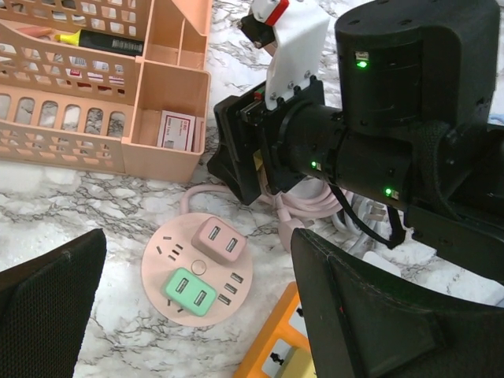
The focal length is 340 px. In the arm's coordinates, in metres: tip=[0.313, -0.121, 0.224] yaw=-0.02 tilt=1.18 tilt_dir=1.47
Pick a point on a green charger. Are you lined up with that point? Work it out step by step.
Green charger: pixel (187, 290)
Going straight down, the gripper lands at: (165, 267)
Error right in the image ≈ 0.014 m
Error up in the image ≈ -0.021 m
Image right, in the arm's axes = (cos(yaw), sin(yaw)) = (cos(-0.02), sin(-0.02)) = (1.000, -0.020)
Image up, in the arm's axes = (-sin(yaw), cos(yaw)) = (0.020, 1.000)
Move = error right × image right + error up × image up = 0.014 × (1.000, -0.020) + (-0.021) × (0.020, 1.000) = (0.014, -0.021) m
Goal = tip + move = (0.313, -0.121) + (0.014, -0.021) = (0.327, -0.142) m
Length of the move = √(0.014² + (-0.021)²) = 0.025 m
Lined up (within 0.02 m)? 0.025 ≥ 0.02, so no
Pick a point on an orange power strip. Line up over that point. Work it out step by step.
Orange power strip: pixel (279, 340)
Going straight down, the gripper lands at: (165, 267)
Error right in the image ≈ 0.109 m
Error up in the image ≈ -0.066 m
Image right, in the arm's axes = (cos(yaw), sin(yaw)) = (cos(-0.02), sin(-0.02)) = (1.000, -0.020)
Image up, in the arm's axes = (-sin(yaw), cos(yaw)) = (0.020, 1.000)
Move = error right × image right + error up × image up = 0.109 × (1.000, -0.020) + (-0.066) × (0.020, 1.000) = (0.108, -0.068) m
Goal = tip + move = (0.313, -0.121) + (0.108, -0.068) = (0.421, -0.189) m
Length of the move = √(0.108² + (-0.068)²) = 0.128 m
Already lined up (within 0.02 m)? 0.128 ≥ 0.02, so no
